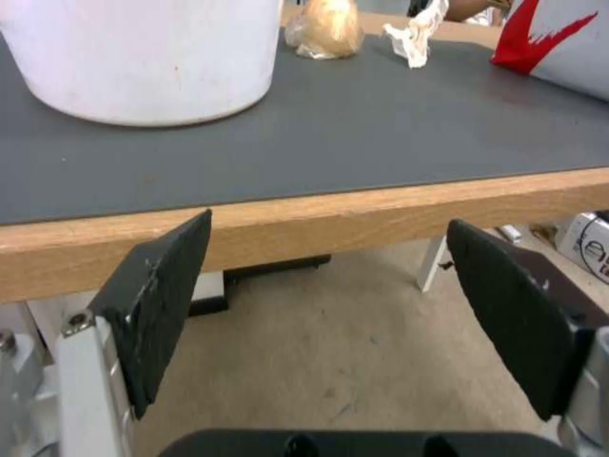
> Find the depth of pixel [287, 343]. (in cm) A rough figure will do.
About 105 cm.
> Where along the depth axis is pixel [484, 218], counting from the camera? (in cm) A rough figure will do.
Looks like 21 cm.
> Pixel [63, 244] or pixel [284, 387], farther from camera?
Farther: pixel [284, 387]
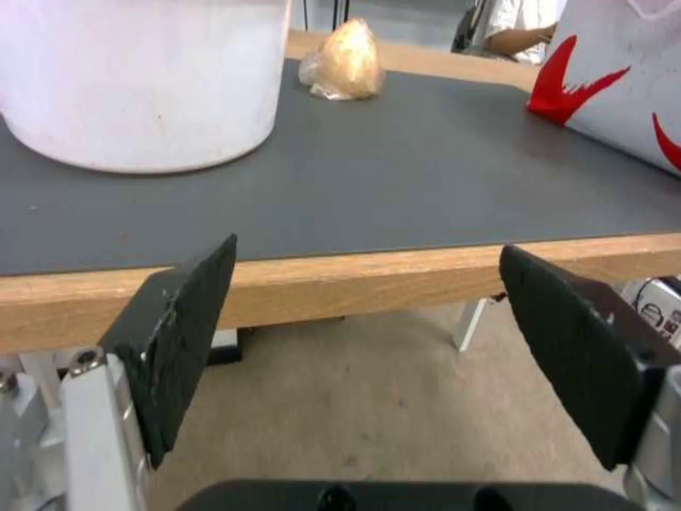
> Find the depth of pixel [520, 130]. (in cm) A rough figure will do.
About 43 cm.
> Where along the depth axis is pixel [316, 452], counting from the camera? (in cm) A rough figure will do.
Looks like 94 cm.
> Pixel [201, 448] or pixel [388, 355], farther from camera?
Farther: pixel [388, 355]
